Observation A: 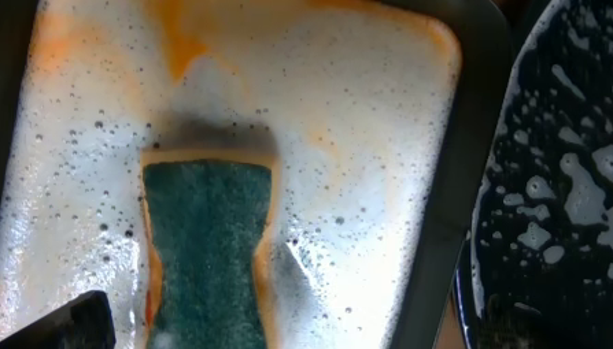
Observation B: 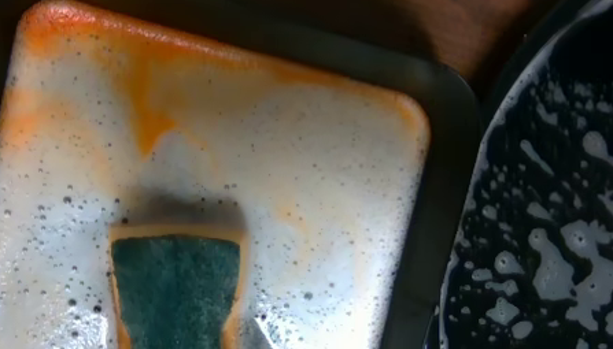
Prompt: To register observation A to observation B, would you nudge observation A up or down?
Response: Down

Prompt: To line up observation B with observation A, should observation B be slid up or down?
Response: Up

